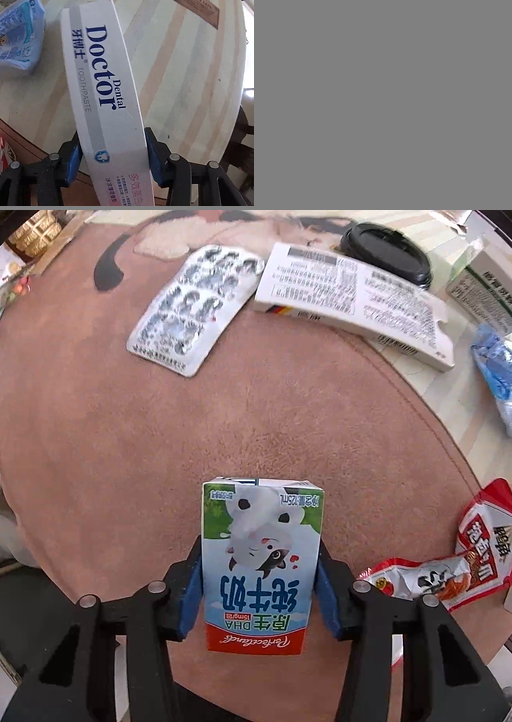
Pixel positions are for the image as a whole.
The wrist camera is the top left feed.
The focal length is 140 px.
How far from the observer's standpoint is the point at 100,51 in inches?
3.52

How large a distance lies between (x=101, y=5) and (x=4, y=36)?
0.13m

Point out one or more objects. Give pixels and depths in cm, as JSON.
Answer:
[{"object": "striped round table", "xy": [182, 55], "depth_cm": 14.0}, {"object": "crumpled blue wrapper", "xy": [14, 39], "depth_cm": 10.6}]

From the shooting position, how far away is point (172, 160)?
0.247ft

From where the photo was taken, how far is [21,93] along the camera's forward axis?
0.398 ft

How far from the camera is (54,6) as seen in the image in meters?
0.12

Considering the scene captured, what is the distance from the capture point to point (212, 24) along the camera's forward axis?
146mm

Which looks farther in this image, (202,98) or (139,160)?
(202,98)

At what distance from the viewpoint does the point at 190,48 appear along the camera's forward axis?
0.14m

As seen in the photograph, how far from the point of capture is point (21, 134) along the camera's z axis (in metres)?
0.12

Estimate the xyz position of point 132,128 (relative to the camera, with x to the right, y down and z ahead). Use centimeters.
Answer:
(0.4, 1.8, 9.7)

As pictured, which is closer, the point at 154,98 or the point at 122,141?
the point at 122,141

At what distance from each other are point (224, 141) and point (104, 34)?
194 mm

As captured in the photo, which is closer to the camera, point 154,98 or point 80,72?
point 80,72

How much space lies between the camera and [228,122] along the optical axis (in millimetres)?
151

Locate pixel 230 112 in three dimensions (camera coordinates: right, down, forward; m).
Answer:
(0.143, 0.016, 0.151)

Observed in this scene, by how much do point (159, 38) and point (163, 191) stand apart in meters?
0.18

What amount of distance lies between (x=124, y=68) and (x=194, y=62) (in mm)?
97
